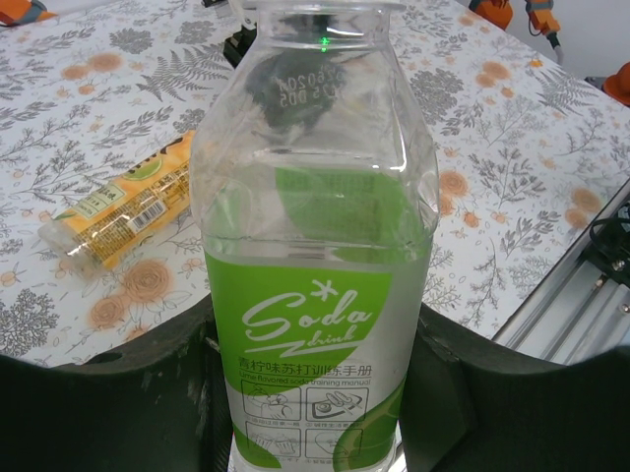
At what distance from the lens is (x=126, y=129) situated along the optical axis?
0.459m

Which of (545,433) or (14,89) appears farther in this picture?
(14,89)

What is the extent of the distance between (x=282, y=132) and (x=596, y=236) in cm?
50.5

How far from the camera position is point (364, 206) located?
7.5 centimetres

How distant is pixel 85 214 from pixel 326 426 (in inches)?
11.96

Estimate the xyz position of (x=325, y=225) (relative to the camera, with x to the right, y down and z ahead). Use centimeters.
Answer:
(0.3, -0.2, 7.5)

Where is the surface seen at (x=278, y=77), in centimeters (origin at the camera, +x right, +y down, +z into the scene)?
(-0.7, -3.4, 8.1)

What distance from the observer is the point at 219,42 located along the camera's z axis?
0.571 meters

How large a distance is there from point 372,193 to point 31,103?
0.545 metres

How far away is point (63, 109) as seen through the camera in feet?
1.518

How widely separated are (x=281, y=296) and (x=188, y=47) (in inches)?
22.85

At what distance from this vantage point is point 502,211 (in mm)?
465

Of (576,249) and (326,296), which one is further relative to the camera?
(576,249)

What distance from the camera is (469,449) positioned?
0.068m

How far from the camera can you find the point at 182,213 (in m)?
0.407

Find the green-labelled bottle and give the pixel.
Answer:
(315, 295)

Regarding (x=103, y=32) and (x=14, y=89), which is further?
(x=103, y=32)

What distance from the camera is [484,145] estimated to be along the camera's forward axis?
0.525 m
